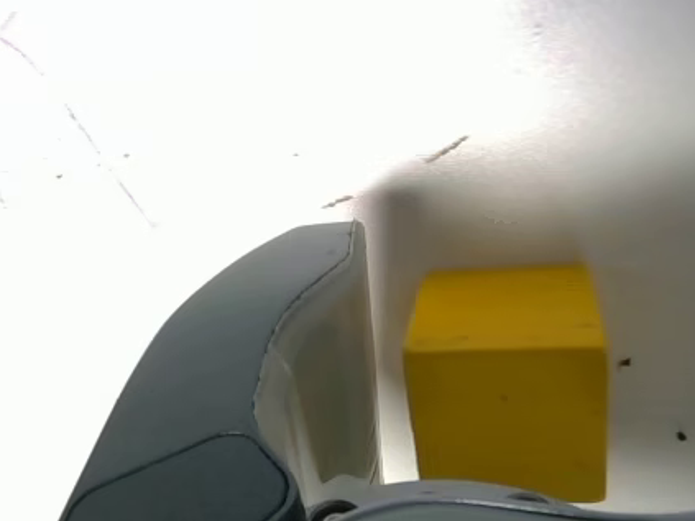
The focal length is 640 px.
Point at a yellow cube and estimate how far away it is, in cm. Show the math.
Location: (503, 352)
Edges: (406, 384), (607, 384)
Size in pixels = 607 − 406 = 201 px
Real size ≈ 3.9 cm
Depth = focal length × real size / size in pixels = 640 × 3.9 / 201 = 12.4 cm
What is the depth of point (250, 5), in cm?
14.6
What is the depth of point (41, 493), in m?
0.24
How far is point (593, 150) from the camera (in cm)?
14.4
